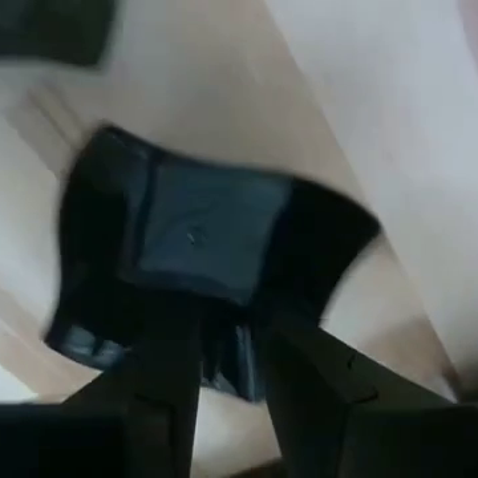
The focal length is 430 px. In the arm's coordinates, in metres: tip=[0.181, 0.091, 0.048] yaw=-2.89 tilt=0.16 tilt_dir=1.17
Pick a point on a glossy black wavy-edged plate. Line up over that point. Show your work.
Glossy black wavy-edged plate: at (230, 243)
Spot straight below the gripper: (230, 230)
Error right in the picture: about 0.000 m
Error up in the picture: about -0.004 m
Picture right, in the arm's axes = (cos(yaw), sin(yaw)) = (cos(-2.89), sin(-2.89)) = (-0.969, -0.249)
Picture up, in the arm's axes = (-sin(yaw), cos(yaw)) = (0.249, -0.969)
Move = error right * picture right + error up * picture up = 0.000 * (-0.969, -0.249) + (-0.004) * (0.249, -0.969) = (-0.001, 0.004) m
Target = tip + move = (0.181, 0.091) + (-0.001, 0.004) = (0.180, 0.095) m
Distance to move = sqrt((-0.001)^2 + 0.004^2) = 0.004 m
Lined up before moving (within 0.02 m)? 0.004 < 0.02, so yes
